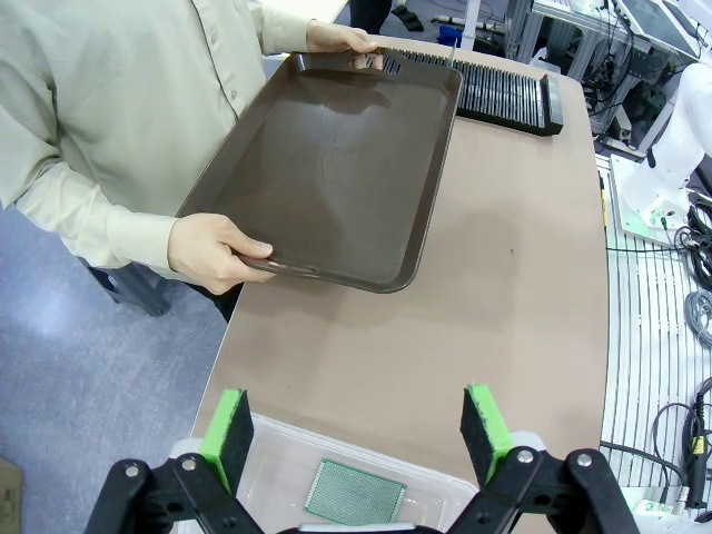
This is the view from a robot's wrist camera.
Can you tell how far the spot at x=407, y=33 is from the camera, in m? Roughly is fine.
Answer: 2.36m.
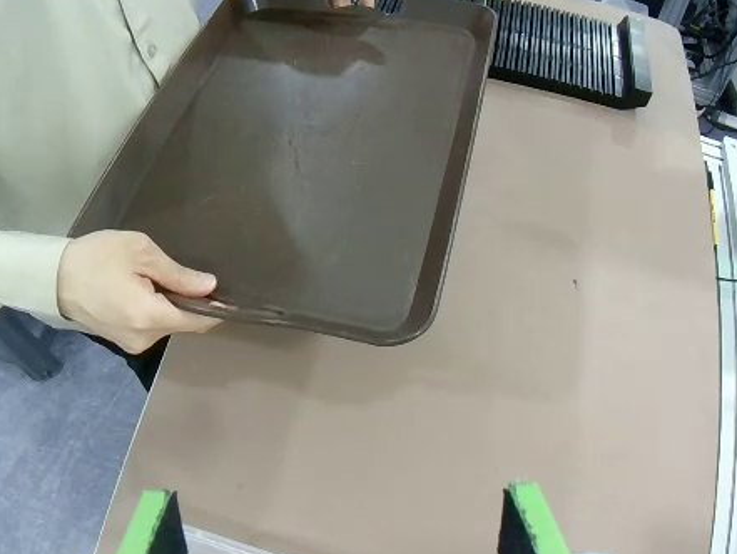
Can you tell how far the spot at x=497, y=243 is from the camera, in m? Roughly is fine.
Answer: 0.67m.
